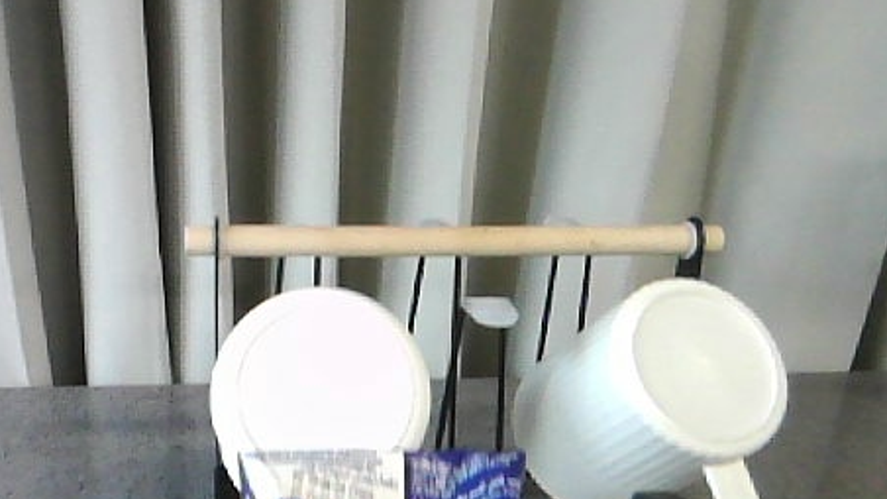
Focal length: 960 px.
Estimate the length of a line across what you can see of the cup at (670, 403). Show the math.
Real size ~ 11.4 cm
Edge pixels: (519, 391), (783, 412)
Apparent size = sqrt((783 - 519)**2 + (412 - 391)**2) = 265 px
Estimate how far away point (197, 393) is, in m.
0.639
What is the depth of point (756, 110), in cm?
63.6
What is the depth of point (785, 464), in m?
0.595
